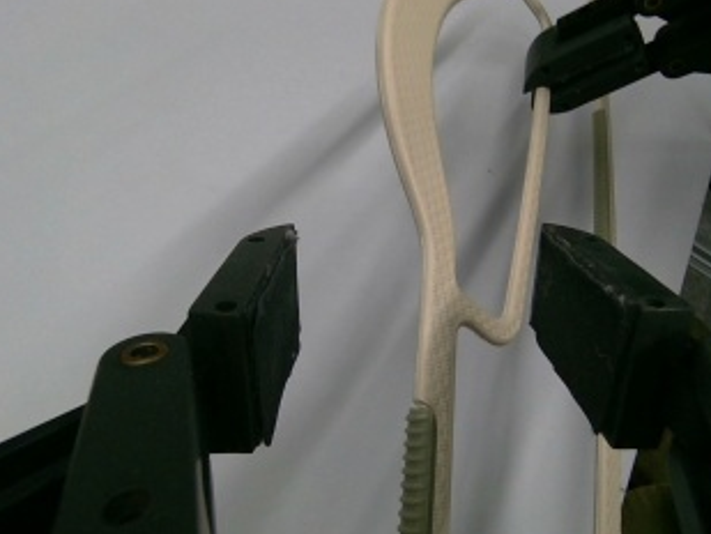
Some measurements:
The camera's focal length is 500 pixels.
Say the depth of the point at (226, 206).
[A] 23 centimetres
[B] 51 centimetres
A

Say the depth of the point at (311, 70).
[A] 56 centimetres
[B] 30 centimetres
B

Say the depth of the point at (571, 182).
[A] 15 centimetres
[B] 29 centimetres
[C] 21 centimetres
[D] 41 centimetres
B

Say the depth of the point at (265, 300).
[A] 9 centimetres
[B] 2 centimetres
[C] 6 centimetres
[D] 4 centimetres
A

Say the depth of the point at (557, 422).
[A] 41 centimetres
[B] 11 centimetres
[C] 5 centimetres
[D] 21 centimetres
D

